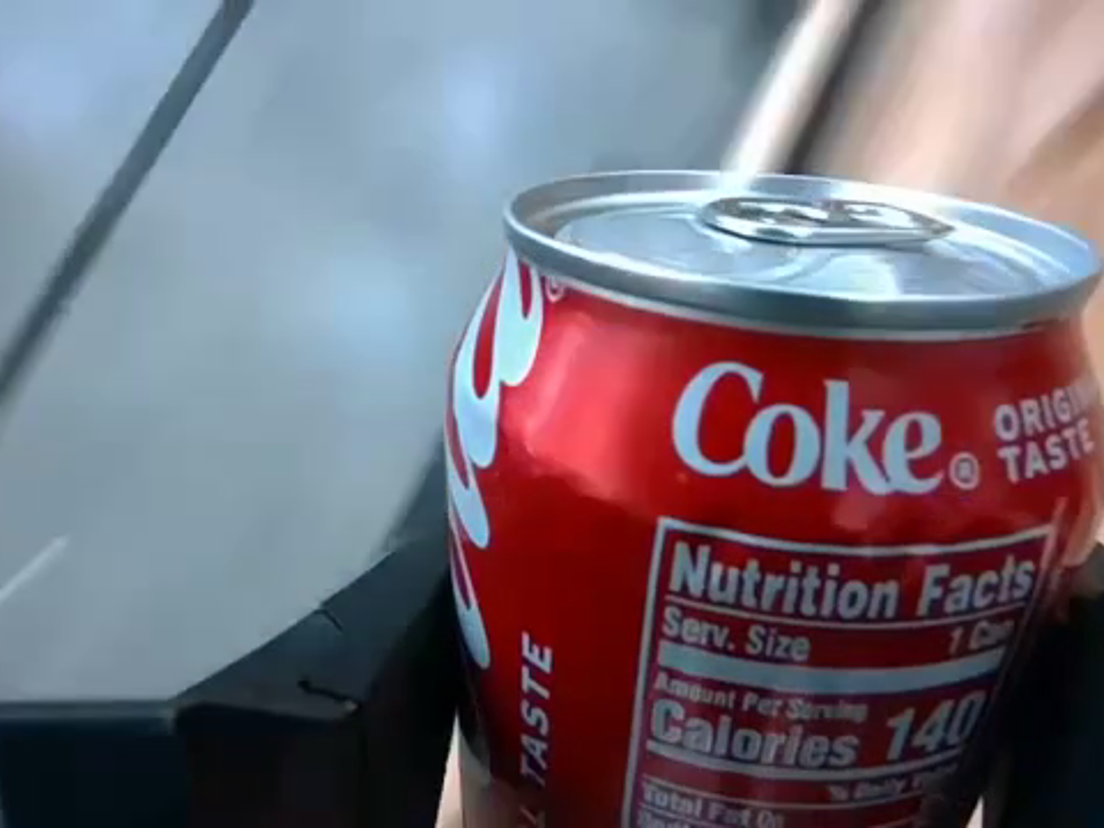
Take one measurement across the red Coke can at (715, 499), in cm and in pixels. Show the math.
Real size: about 6.3 cm
Edges: (449, 499), (1102, 499)
Size in pixels = 1102 - 449 = 653 px
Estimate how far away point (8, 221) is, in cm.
133.1
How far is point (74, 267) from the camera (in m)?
1.375
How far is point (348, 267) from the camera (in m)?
1.313
